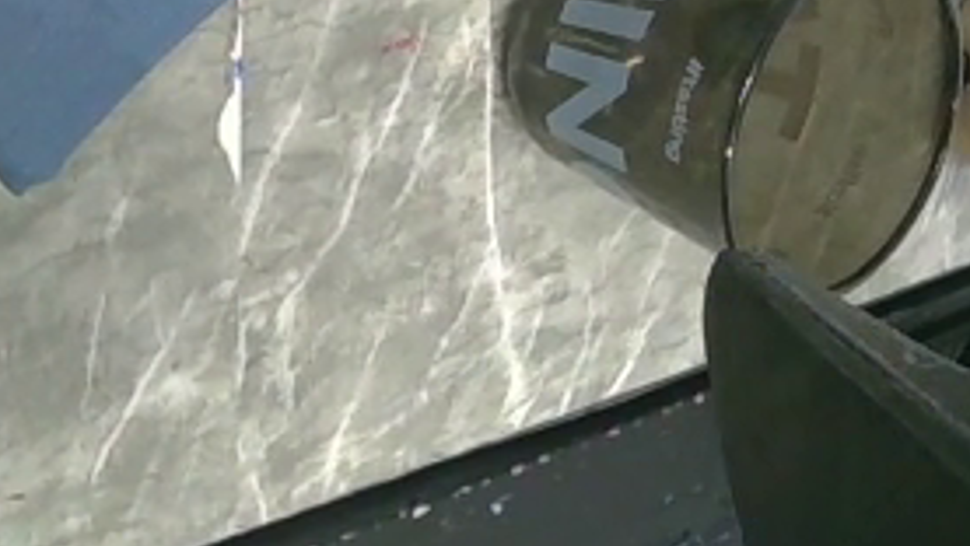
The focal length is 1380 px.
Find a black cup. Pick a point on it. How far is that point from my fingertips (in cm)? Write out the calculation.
Where the fingertips would meet: at (315, 270), depth ≈ 14.9 cm
Black cup: at (737, 78), depth ≈ 30.0 cm
Ahead = object depth − fingertip depth = 30.0 − 14.9 = 15.1 cm
Right of the fingertips ≈ 8.6 cm
Down from the fingertips ≈ -2.4 cm
Straight-line distance = √(ahead² + right² + down²) = √(15.1² + 8.6² + (-2.4)²) = 17.5 cm
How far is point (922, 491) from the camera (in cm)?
9.1
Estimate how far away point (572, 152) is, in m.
0.36
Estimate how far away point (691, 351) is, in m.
0.47
